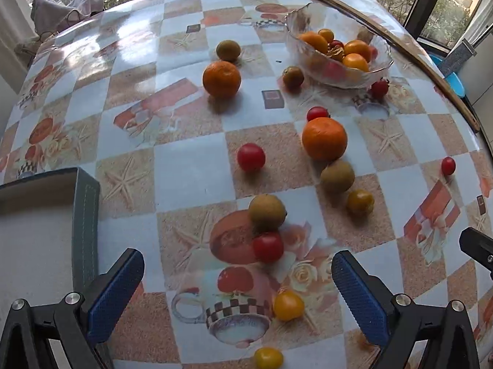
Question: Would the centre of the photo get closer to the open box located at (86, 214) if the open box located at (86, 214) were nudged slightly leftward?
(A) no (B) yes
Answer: A

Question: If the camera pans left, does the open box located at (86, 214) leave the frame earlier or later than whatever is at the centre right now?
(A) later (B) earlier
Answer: A

